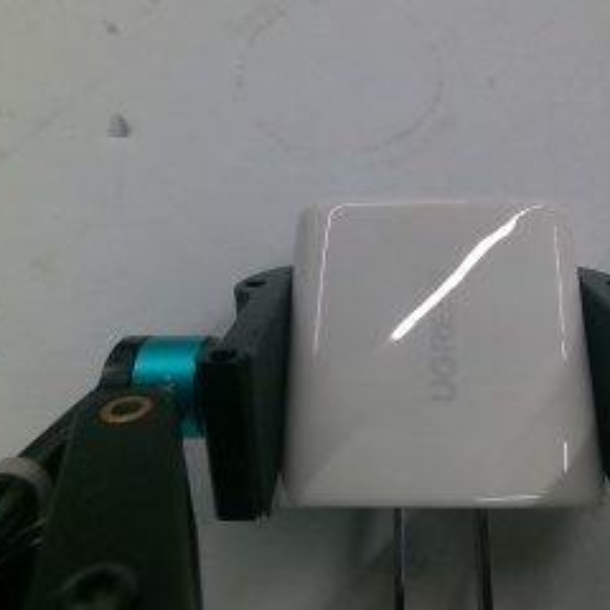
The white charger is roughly 4.0 centimeters across.
